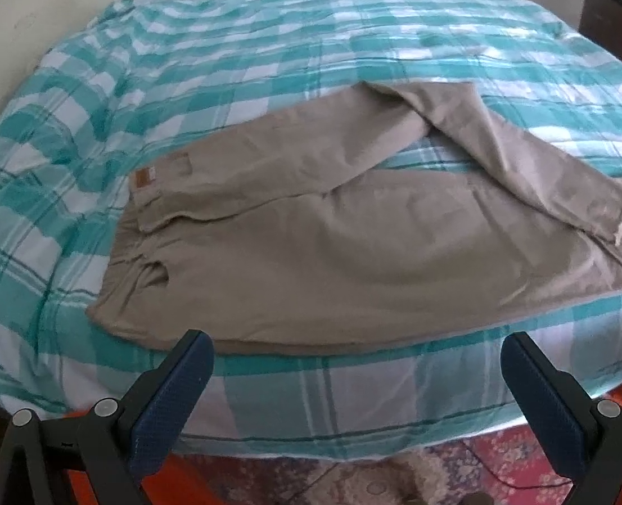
### So how far is the patterned rug @ (359, 491) from point (389, 98)? (in mm)
If it isn't there, say missing.
758mm

### How far is point (566, 98) from me, looking through this camera? (in mm)
512mm

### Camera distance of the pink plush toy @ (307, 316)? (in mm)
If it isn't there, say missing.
missing

